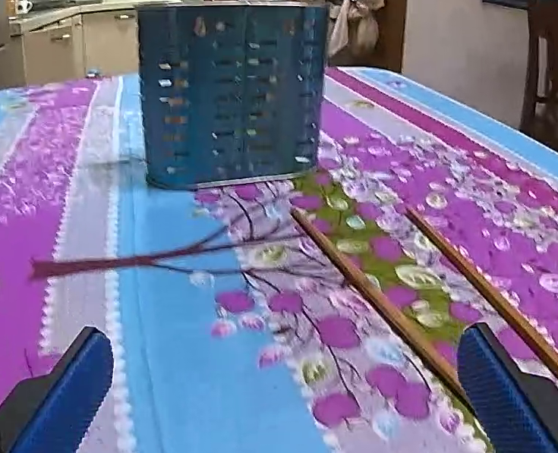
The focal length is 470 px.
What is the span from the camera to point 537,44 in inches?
65.90

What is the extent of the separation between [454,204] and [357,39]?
55.12 inches

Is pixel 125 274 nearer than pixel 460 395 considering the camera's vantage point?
No

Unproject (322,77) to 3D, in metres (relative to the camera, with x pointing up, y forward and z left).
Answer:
(0.117, 0.355, -0.034)

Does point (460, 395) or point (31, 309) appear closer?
point (460, 395)

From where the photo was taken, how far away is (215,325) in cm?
22.8

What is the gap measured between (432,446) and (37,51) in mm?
1893

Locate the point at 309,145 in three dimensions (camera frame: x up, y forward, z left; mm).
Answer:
(66, 377, -25)

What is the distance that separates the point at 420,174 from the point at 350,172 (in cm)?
6.3

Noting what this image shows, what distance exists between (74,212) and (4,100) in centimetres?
42.7

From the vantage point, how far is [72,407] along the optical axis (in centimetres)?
9.1

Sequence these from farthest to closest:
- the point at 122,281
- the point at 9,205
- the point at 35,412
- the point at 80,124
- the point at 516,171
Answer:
the point at 80,124 → the point at 516,171 → the point at 9,205 → the point at 122,281 → the point at 35,412

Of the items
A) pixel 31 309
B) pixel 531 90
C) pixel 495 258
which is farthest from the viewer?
pixel 531 90

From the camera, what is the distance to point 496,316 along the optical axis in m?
0.235

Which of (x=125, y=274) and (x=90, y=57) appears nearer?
(x=125, y=274)

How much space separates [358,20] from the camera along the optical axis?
155.5 centimetres

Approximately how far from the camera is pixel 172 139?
0.339 m

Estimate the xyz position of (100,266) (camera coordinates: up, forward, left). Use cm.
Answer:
(-2.5, 26.4, 10.6)

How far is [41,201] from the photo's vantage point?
331 mm

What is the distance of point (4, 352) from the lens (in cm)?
19.6

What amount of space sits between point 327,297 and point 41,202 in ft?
0.755

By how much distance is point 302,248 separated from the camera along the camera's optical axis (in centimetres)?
29.2

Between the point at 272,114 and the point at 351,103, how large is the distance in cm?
27.4
